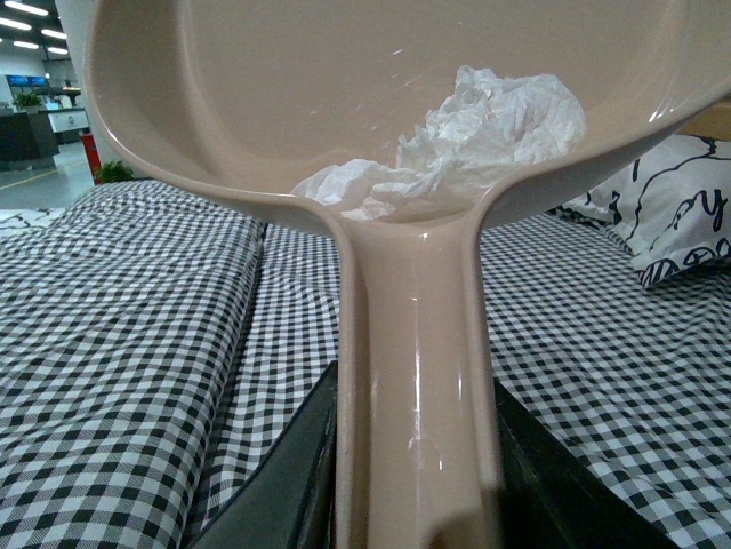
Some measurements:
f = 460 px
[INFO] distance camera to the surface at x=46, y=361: 0.457 m
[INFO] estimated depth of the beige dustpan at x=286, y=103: 0.187 m
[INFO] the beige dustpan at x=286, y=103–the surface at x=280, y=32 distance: 0.033 m
